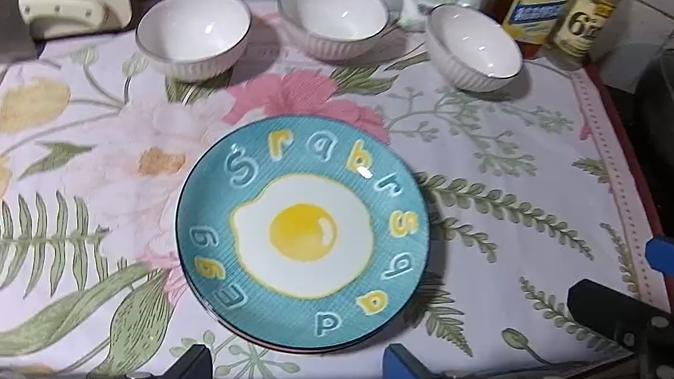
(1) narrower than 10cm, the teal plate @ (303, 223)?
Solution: No
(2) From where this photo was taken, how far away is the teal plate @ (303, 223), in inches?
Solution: 15in
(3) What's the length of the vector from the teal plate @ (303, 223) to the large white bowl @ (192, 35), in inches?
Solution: 10in
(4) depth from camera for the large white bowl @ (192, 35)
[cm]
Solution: 45cm
